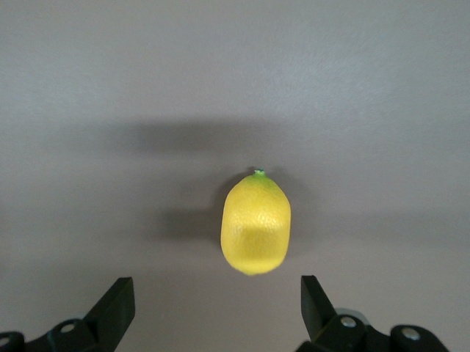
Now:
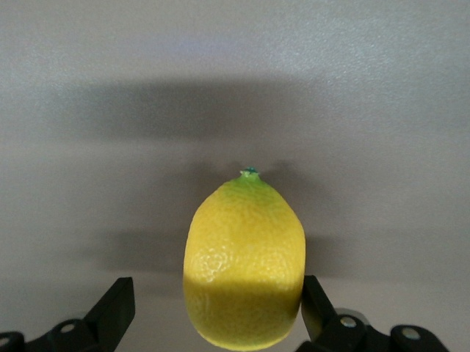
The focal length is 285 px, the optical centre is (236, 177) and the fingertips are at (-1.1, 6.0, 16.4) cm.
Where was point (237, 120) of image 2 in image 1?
[249, 142]
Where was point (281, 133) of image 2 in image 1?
[276, 150]
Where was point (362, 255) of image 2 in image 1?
[334, 225]
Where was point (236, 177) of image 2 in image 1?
[252, 174]
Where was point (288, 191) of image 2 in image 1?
[280, 183]
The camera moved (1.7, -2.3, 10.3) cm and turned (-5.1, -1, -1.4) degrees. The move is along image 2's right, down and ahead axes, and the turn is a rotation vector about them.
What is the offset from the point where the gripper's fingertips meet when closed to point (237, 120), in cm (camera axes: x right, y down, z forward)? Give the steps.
Match in image 1: (249, 142)
Lens distortion: small
Without the rotation = (249, 142) rotated by (5.1, 1, 1.4) degrees = (255, 116)
Shift in x = 255 - 237 = 18 px
Pixels from centre = 255 - 236 = 19 px
Depth = (focal length * move right - pixels from centre * move ahead) / shift = (285 * 1.7 - 19 * 10.3) / 18 = (484.5 - 195.7) / 18 = 288.8 / 18 = 16.0 cm
Right of the camera = (x - centre x) * depth / focal length = (237 - 236) * 16.0 / 285 = 0.1 cm
Down from the camera = (y - centre y) * depth / focal length = (120 - 177) * 16.0 / 285 = -3.2 cm
Offset = (right, down, depth) - fingertips = (0.1, -3.2, 16.0) - (-1.1, 6.0, 16.4) = (1.2, -9.2, -0.4) cm
Would the fingertips close on that exact spot? no
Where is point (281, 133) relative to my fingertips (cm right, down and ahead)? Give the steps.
Match in image 1: (276, 150)
Lens distortion: small
Without the rotation = (276, 150) rotated by (5.1, 1, 1.4) degrees = (283, 125)
Shift in y = 125 - 133 = -8 px, too small to triangulate
Depth by eye: about 15.8 cm
Right of the camera = (x - centre x) * depth / focal length = (281 - 236) * 15.8 / 285 = 2.5 cm
Down from the camera = (y - centre y) * depth / focal length = (133 - 177) * 15.8 / 285 = -2.4 cm
Offset = (right, down, depth) - fingertips = (2.5, -2.4, 15.8) - (-1.1, 6.0, 16.4) = (3.6, -8.4, -0.6) cm
Would the fingertips close on that exact spot? no
